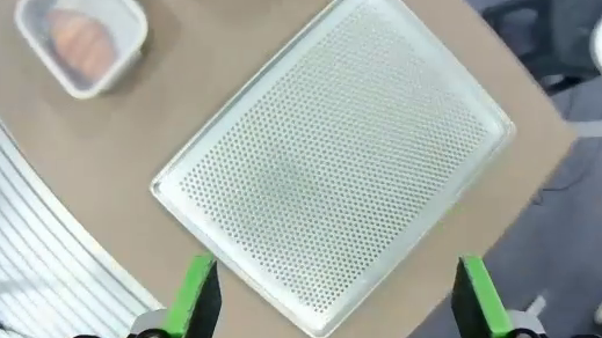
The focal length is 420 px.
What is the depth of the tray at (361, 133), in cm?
56.3
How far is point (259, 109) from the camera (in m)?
0.525
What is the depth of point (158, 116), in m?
0.509
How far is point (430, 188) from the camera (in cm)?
55.7
